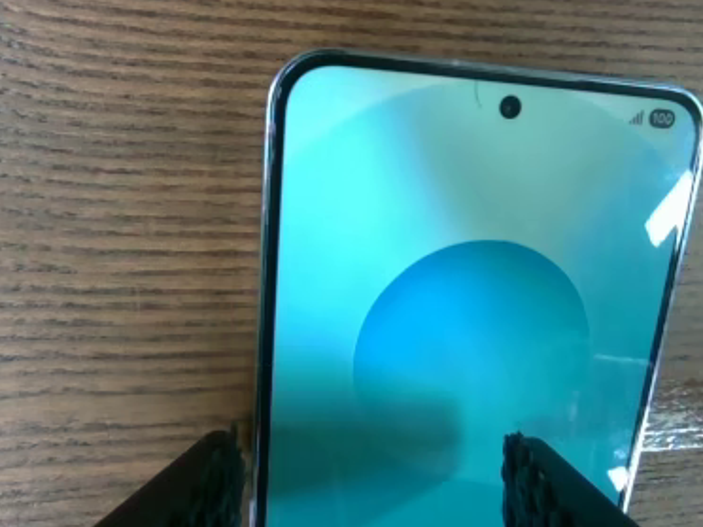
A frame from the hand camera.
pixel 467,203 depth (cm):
9
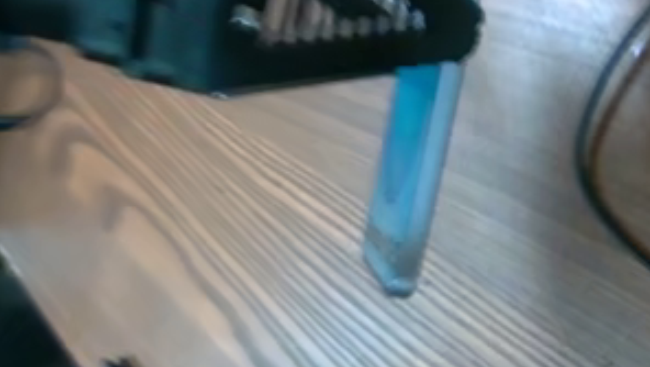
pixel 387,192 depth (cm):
22
